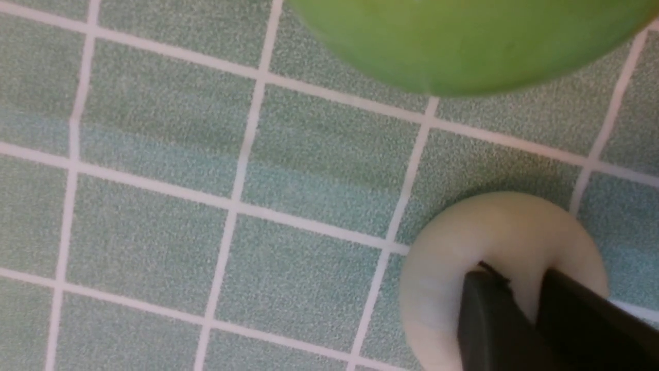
Prompt: Which has the larger distance to the camera, the spot at (643, 346) or the spot at (83, 178)?
1. the spot at (83, 178)
2. the spot at (643, 346)
Response: 1

Prompt: The spot at (2, 228) is how far from the camera?
1. 5.9 cm
2. 9.1 cm
3. 22.0 cm
4. 14.2 cm
Response: 4

Prompt: How far are the spot at (193, 180) and the spot at (170, 21) from each other?
1. 4.4 cm
2. 9.4 cm
Response: 1

Prompt: What depth would a depth sensor at the camera report for the spot at (239, 247)?
1. 22.6 cm
2. 14.2 cm
Response: 2

Prompt: How far apart are the spot at (643, 346) and the spot at (626, 305) in real space, point to point?
1. 7.3 cm
2. 15.0 cm
3. 30.8 cm
Response: 1

